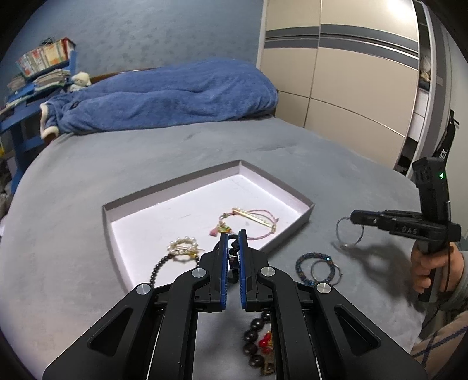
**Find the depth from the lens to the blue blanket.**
92.0 cm

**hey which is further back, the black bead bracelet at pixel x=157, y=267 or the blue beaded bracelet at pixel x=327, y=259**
The blue beaded bracelet

